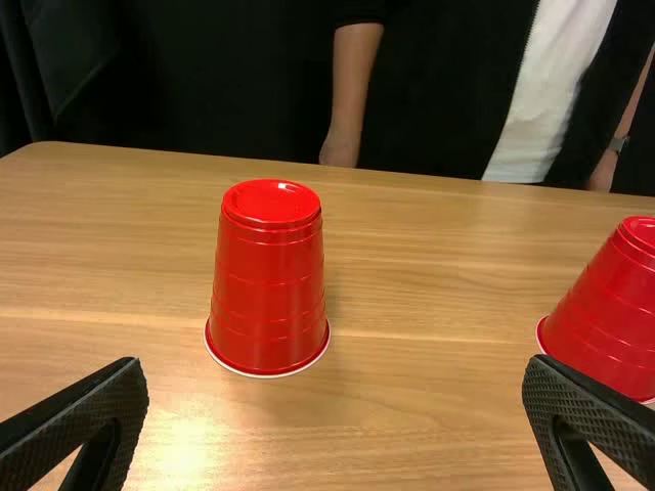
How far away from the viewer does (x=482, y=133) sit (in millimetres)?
628

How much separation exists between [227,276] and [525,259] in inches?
13.33

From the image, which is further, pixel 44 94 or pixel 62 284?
pixel 44 94

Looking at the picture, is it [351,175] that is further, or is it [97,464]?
[351,175]

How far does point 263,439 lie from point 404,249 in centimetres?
25.8

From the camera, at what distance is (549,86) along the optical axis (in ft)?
1.95

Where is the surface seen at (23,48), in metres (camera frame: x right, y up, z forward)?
(-0.448, 0.284, 0.578)

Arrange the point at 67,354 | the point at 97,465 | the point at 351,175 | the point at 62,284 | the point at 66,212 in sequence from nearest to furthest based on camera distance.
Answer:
the point at 97,465
the point at 67,354
the point at 62,284
the point at 66,212
the point at 351,175

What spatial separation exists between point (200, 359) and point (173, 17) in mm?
517

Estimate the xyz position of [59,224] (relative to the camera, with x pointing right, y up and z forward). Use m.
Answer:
(-0.277, 0.020, 0.405)

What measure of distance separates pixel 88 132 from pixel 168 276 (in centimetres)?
43.3

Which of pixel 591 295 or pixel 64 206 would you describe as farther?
pixel 64 206

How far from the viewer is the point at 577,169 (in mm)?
667

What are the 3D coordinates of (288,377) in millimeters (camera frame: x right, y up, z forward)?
(-30, -93, 276)

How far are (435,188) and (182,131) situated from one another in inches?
16.19

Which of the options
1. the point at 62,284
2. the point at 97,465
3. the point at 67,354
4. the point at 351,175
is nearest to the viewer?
the point at 97,465

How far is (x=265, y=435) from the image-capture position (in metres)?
0.24

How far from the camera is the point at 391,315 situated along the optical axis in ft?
1.12

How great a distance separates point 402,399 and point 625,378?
0.501 feet

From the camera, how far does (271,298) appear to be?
259 mm

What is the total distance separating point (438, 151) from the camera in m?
0.65

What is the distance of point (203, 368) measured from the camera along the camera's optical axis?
0.28 meters

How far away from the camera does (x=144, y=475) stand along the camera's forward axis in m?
0.21
